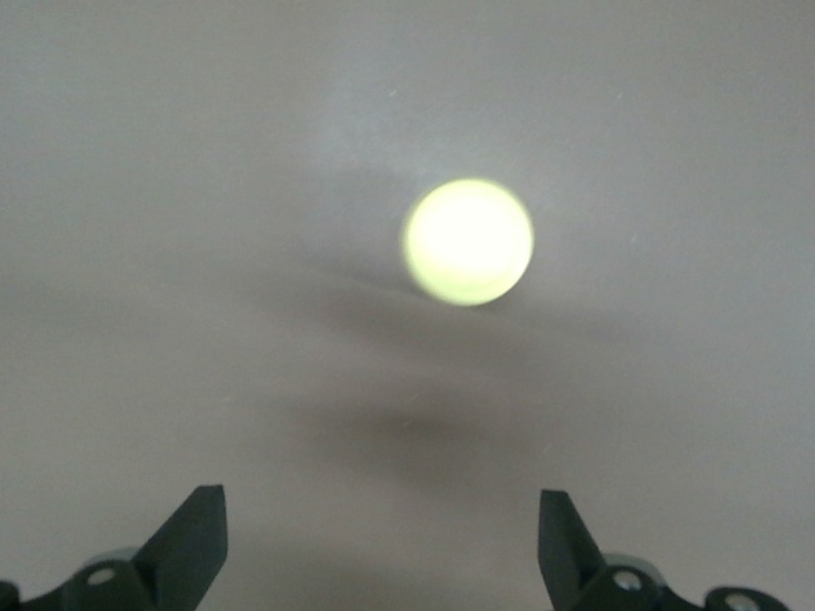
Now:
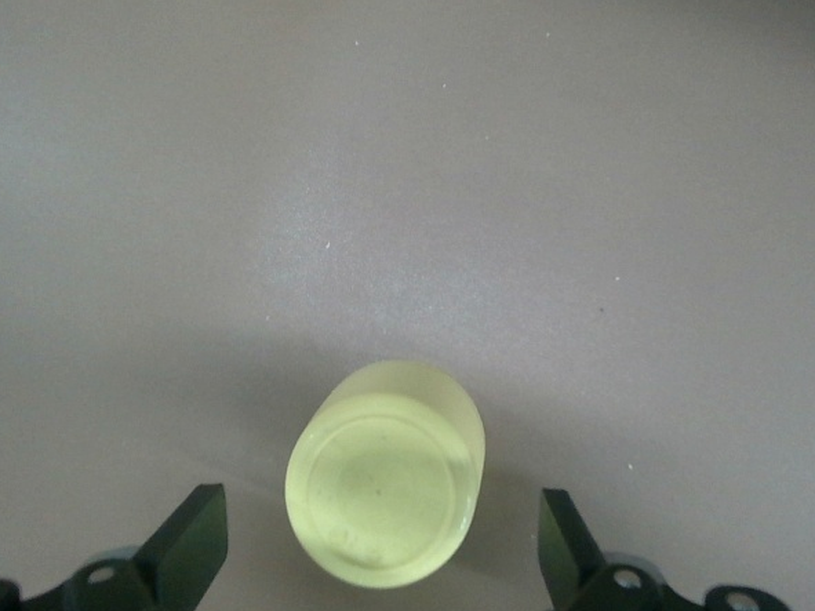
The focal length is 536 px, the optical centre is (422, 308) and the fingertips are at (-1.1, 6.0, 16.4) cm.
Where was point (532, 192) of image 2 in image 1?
[548, 31]
